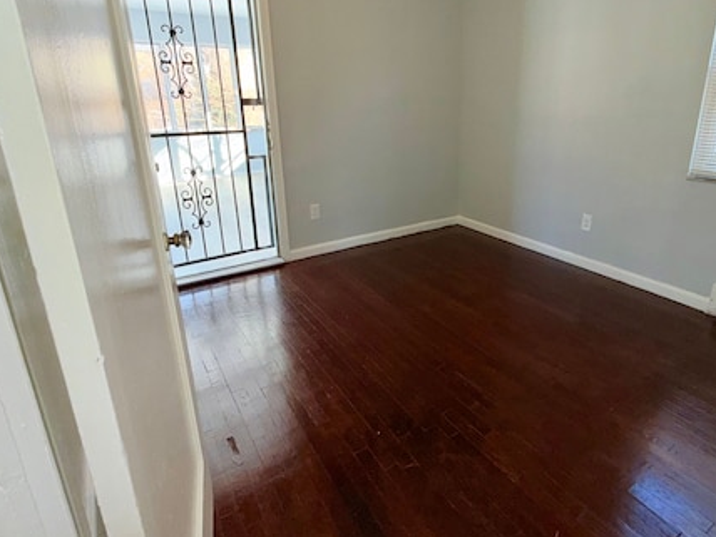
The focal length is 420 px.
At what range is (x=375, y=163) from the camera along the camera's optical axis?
145 inches

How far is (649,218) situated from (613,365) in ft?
3.89

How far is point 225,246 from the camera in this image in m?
3.76

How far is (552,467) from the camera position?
5.05 ft

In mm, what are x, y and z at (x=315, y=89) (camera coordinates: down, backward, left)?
(-1391, -3219, 303)

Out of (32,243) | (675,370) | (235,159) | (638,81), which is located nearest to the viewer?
(32,243)

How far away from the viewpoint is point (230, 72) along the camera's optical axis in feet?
11.6

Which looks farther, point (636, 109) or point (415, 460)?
point (636, 109)

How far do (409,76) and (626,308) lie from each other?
2.54 m

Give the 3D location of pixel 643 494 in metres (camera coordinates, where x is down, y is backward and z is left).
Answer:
(0.77, -1.41, -0.98)

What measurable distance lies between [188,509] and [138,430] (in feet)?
1.92

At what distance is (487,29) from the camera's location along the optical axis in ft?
11.1

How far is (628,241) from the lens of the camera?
9.00 ft

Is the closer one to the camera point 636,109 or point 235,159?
point 636,109

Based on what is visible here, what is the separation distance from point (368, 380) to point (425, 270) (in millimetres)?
1380

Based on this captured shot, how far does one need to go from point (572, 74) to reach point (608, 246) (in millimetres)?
1300

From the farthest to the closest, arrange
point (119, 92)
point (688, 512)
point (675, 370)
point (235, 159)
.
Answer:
1. point (235, 159)
2. point (675, 370)
3. point (688, 512)
4. point (119, 92)

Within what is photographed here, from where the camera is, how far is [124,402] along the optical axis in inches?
25.4

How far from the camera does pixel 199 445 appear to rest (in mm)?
1533

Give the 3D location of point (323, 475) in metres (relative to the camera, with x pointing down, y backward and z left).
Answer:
(0.72, -1.62, 0.10)

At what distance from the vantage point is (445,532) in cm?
138

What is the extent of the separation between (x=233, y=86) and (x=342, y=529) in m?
3.15
